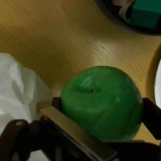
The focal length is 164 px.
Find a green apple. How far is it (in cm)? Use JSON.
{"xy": [103, 105], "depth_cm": 12.5}
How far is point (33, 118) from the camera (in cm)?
17.4
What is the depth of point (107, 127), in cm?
12.2
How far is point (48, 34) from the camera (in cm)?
24.2
